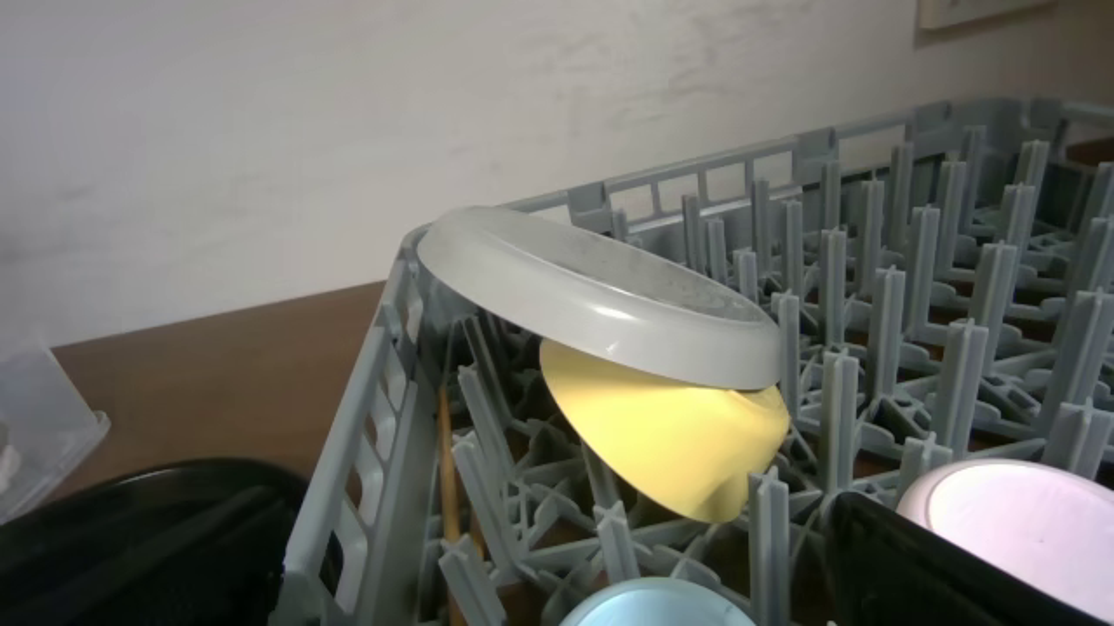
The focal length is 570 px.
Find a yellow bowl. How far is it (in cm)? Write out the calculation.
Location: (683, 437)
Opposite edges: (567, 418), (772, 460)
Size in the image = √((772 − 567)² + (460 − 418)²) = 209 px
Physical size ≈ 8.4 cm
Depth = focal length × physical size / size in the image = 570 × 8.4 / 209 = 22.9 cm
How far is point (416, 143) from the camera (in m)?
0.577
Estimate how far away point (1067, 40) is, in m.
0.526
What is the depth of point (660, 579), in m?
0.144
